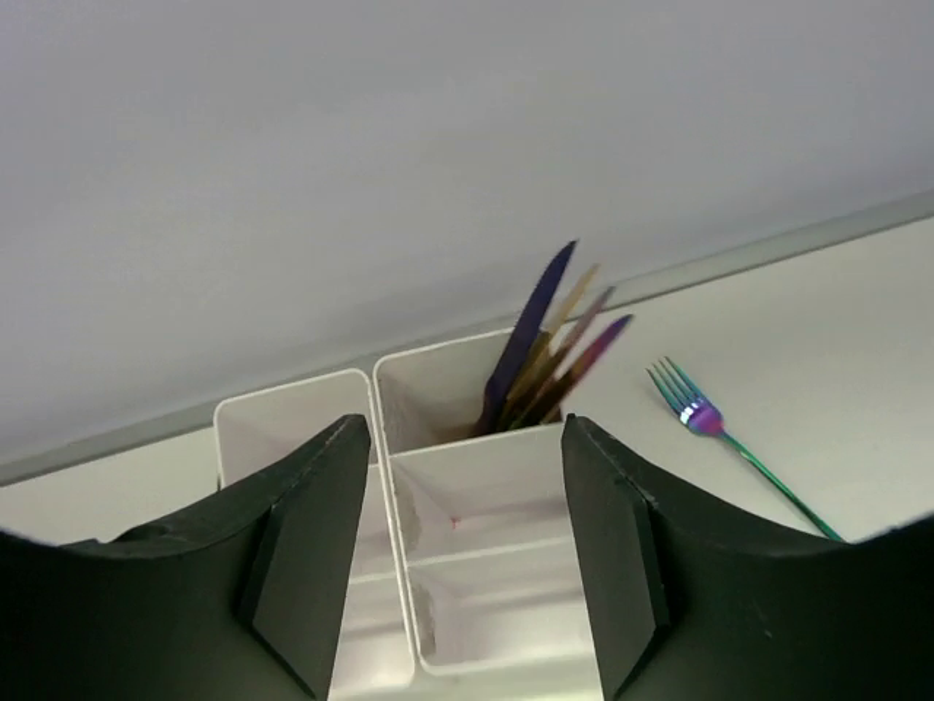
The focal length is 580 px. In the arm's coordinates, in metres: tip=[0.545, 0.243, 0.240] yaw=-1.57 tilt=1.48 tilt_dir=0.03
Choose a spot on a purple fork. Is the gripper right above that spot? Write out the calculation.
Purple fork: pixel (699, 416)
Spot straight below the gripper: (576, 612)
Error right in the picture ≈ 0.093 m
Error up in the picture ≈ 0.114 m
Picture right, in the arm's axes = (cos(yaw), sin(yaw)) = (cos(-1.57), sin(-1.57)) = (0.001, -1.000)
Picture up, in the arm's axes = (-sin(yaw), cos(yaw)) = (1.000, 0.001)
Move = error right × picture right + error up × picture up = 0.093 × (0.001, -1.000) + 0.114 × (1.000, 0.001) = (0.114, -0.093) m
Goal = tip + move = (0.545, 0.243) + (0.114, -0.093) = (0.659, 0.150) m
Distance to move = √(0.114² + (-0.093)²) = 0.147 m
Lined up (within 0.02 m)? 0.147 ≥ 0.02, so no
